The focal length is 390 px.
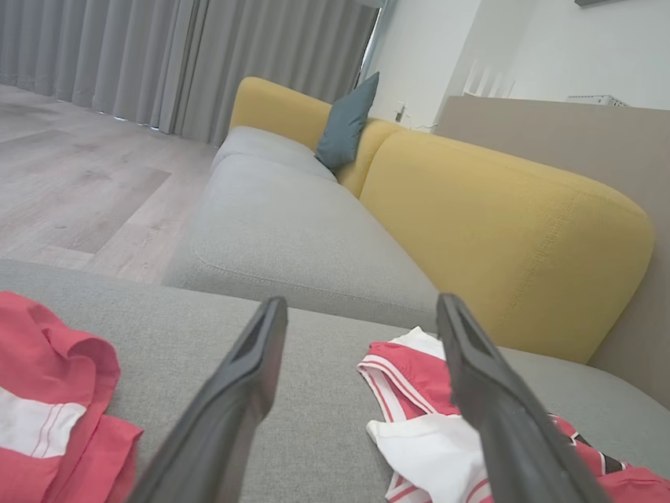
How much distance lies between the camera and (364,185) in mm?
1717

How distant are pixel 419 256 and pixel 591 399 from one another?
606mm

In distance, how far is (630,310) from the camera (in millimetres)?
793

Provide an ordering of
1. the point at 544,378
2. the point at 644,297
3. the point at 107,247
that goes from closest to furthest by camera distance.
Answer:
the point at 544,378 < the point at 644,297 < the point at 107,247

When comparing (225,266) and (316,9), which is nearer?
(225,266)

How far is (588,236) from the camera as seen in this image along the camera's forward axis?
0.688m

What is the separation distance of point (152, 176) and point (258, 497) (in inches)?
86.18

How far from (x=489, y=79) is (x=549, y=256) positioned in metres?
1.481

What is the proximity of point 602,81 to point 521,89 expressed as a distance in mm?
465

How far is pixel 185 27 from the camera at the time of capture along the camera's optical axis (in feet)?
10.690

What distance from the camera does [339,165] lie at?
6.580ft

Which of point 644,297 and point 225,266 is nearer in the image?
point 225,266

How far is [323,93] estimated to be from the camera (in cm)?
366.4

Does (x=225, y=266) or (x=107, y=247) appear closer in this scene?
(x=225, y=266)

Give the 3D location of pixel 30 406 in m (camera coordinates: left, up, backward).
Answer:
(0.182, -0.093, -0.228)

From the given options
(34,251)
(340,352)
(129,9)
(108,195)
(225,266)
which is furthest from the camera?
(129,9)

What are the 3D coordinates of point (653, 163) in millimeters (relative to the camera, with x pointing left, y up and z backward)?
(-730, 204, -831)

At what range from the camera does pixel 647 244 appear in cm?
73.0

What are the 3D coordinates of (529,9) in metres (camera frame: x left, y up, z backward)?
(-0.931, 1.159, -1.810)

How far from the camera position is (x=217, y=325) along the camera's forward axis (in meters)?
0.411

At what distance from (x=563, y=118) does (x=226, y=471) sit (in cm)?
136.2

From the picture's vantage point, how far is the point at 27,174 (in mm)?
1615

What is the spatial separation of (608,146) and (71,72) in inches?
151.73
